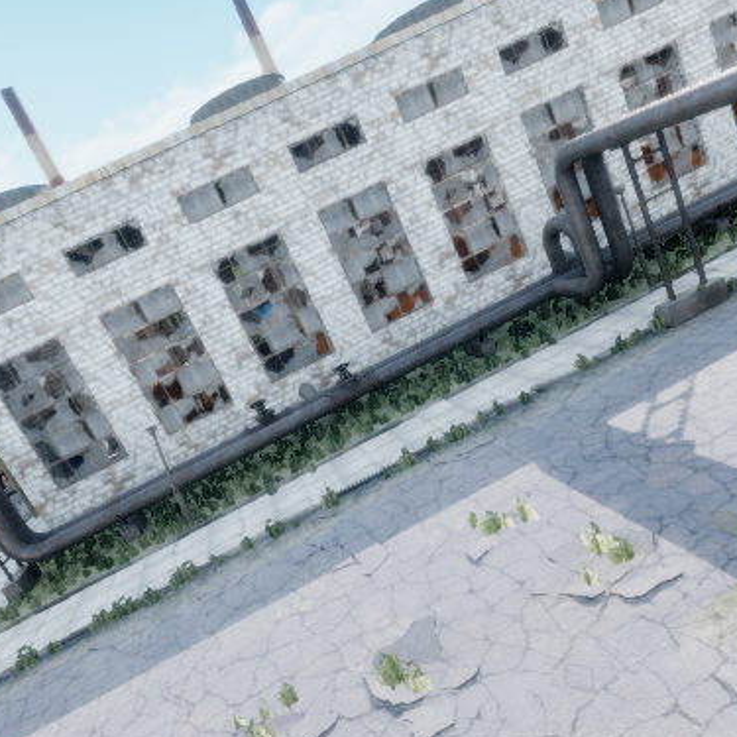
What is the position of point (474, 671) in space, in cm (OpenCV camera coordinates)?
(139, 400, 805)

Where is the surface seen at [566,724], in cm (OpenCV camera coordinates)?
(221, 398, 681)

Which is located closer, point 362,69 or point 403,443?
point 403,443

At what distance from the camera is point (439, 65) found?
81.7 feet

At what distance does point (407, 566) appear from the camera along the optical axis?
37.1ft

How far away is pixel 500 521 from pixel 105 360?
17385 millimetres

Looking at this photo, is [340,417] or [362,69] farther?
[362,69]

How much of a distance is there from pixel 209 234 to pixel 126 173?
11.3 ft

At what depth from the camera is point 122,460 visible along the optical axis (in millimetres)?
23712

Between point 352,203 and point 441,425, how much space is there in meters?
27.6

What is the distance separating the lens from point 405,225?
25.3 m

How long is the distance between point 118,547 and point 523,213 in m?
19.8

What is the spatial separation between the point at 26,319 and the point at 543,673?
2141 centimetres

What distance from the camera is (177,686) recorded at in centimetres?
1076

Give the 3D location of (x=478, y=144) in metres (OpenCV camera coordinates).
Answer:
(7.28, -14.82, 43.58)

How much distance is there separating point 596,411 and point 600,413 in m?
0.19

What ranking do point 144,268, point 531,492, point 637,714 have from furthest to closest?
point 144,268
point 531,492
point 637,714

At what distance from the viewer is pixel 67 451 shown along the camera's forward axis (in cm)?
2881

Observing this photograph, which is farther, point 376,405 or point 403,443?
point 376,405

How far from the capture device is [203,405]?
27.3 m

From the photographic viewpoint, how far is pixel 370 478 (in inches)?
624

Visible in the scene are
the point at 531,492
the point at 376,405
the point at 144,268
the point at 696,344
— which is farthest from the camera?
the point at 144,268

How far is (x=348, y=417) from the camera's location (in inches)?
821
